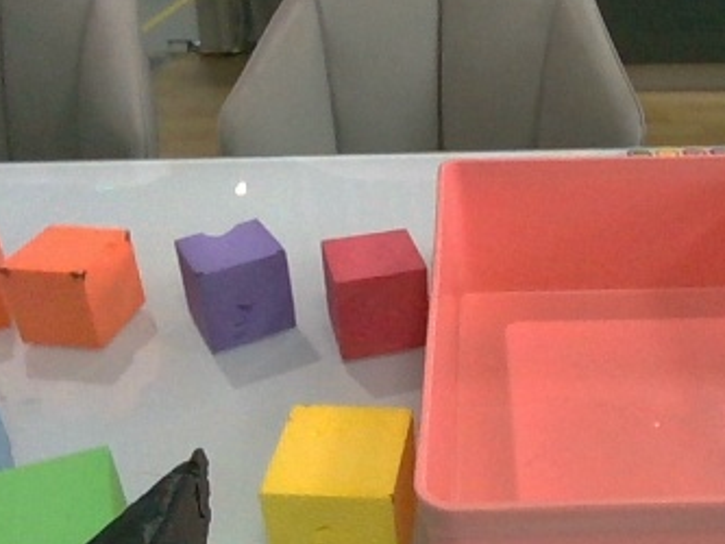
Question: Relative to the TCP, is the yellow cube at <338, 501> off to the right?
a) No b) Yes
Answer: a) No

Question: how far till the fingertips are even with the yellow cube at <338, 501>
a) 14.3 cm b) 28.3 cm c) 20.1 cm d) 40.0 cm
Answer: c) 20.1 cm

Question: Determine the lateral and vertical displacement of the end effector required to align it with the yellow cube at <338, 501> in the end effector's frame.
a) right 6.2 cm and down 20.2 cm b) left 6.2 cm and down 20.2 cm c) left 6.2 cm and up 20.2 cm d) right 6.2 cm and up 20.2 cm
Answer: b) left 6.2 cm and down 20.2 cm

